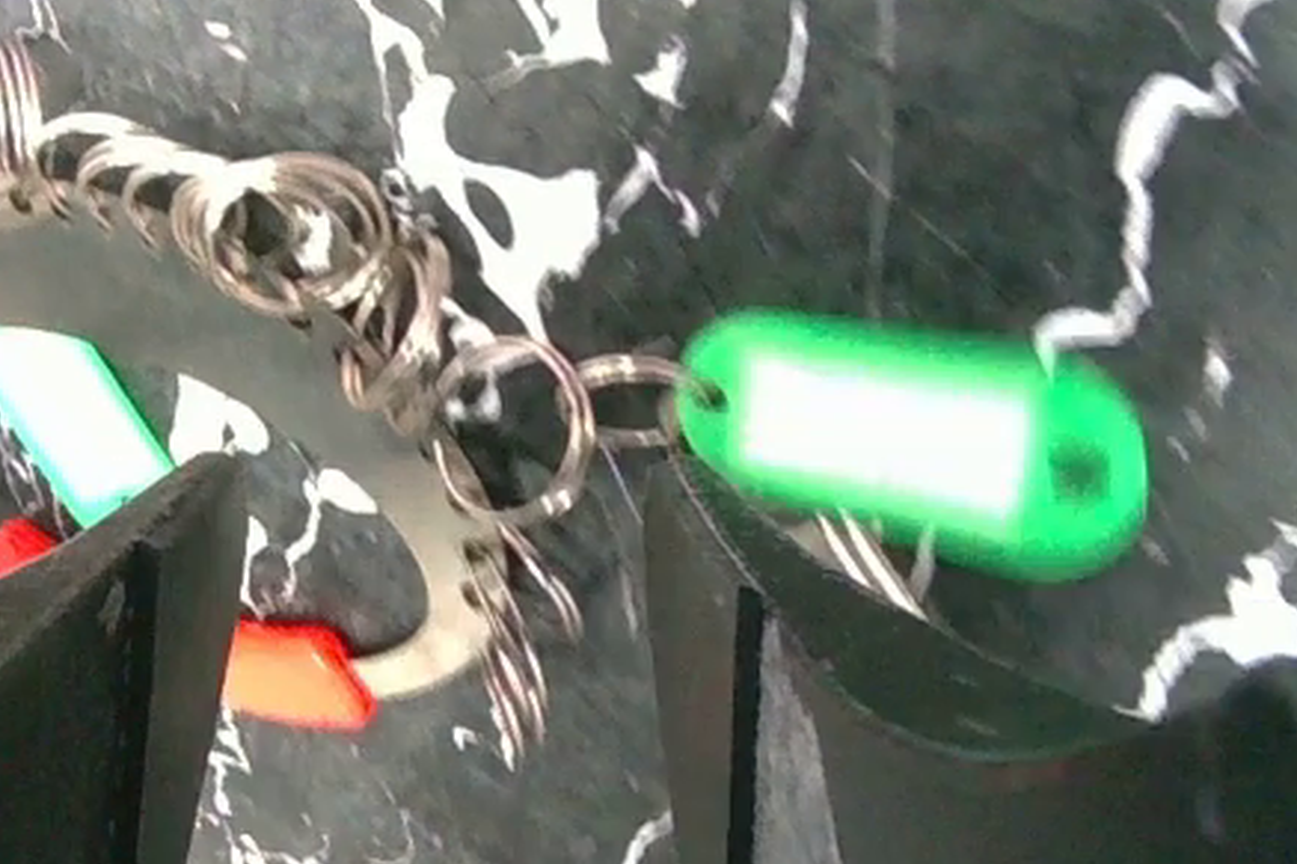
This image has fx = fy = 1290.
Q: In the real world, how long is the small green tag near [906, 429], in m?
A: ~0.047 m
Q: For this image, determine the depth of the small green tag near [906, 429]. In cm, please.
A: ~13.5 cm
